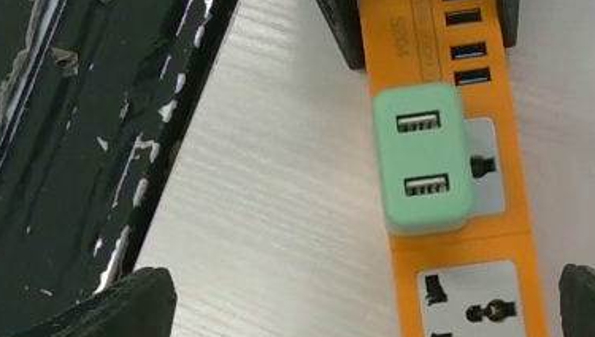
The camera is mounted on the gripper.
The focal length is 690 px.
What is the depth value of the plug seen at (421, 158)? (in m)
0.188 m or so.

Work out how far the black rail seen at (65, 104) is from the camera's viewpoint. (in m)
0.288 m.

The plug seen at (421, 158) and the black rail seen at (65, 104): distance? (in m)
Best guess: 0.163 m.

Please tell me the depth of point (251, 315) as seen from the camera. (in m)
Its depth is about 0.265 m.

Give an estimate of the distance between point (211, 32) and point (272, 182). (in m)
Around 0.066 m.

